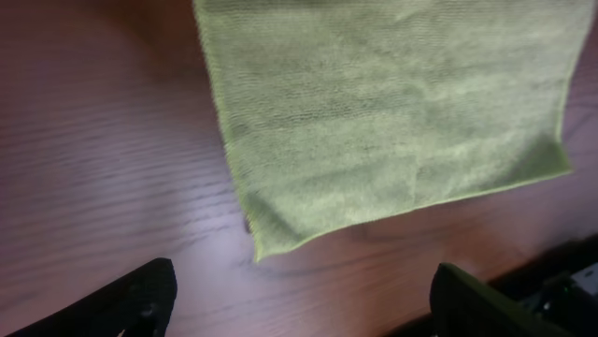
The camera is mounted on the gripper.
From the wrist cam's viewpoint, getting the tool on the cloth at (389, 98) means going up.
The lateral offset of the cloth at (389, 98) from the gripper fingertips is 2.5 inches to the right.
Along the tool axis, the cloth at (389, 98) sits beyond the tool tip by 5.7 inches.
